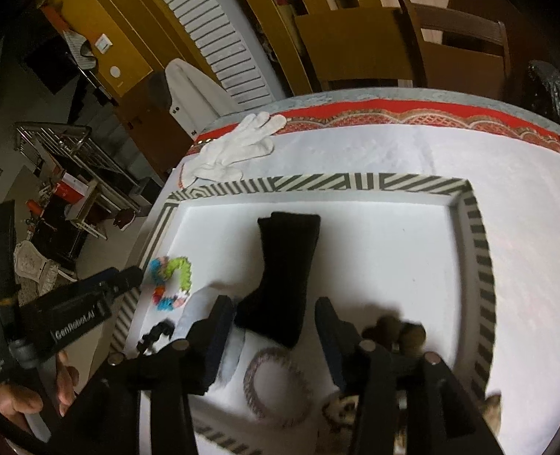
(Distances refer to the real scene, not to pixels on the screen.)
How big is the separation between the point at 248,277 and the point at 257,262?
0.02 metres

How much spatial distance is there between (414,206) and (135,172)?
2.41 meters

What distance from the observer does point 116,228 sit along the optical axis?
6.606 ft

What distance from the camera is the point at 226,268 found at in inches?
8.56

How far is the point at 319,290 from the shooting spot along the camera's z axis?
6.82 inches

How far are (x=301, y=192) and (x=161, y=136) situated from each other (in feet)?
3.00

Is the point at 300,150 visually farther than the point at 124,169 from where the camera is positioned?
No

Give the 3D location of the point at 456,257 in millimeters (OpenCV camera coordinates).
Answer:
(144, 21, 142)

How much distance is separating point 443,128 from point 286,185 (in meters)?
0.23

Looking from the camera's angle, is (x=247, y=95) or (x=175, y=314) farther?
(x=247, y=95)

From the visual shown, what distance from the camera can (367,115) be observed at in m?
0.28

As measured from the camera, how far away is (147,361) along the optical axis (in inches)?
2.42

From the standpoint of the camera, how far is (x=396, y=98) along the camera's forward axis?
281mm

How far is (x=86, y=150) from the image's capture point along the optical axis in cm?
144.5

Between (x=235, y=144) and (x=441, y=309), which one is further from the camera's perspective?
(x=235, y=144)

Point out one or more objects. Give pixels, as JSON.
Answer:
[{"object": "limp black fabric band", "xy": [283, 275]}]

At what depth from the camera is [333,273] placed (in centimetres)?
17.7

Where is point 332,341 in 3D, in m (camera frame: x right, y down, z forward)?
(0.022, 0.046, 0.081)
